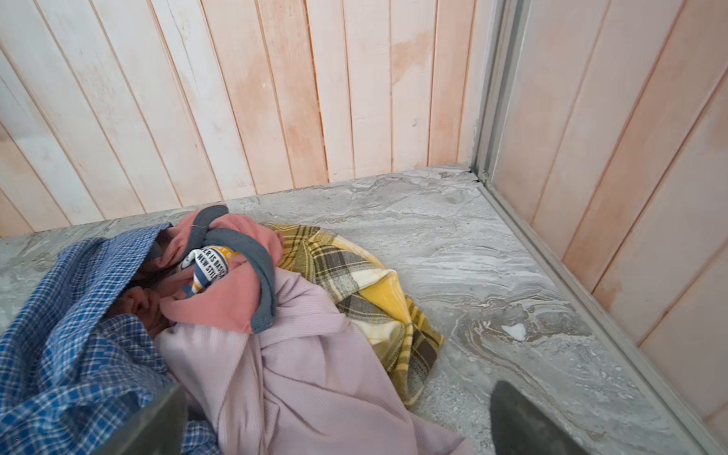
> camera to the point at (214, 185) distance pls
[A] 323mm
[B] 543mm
B
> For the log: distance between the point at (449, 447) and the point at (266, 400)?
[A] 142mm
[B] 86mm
A
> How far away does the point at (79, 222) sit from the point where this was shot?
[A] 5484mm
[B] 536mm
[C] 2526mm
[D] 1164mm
B
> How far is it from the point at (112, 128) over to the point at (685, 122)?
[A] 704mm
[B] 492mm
A
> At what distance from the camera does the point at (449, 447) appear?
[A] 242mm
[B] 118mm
A
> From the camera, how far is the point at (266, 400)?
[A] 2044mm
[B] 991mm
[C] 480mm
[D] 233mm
D
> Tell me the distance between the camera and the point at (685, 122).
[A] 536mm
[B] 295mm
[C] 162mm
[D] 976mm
B
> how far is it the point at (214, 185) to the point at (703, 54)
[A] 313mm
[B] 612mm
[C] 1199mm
B
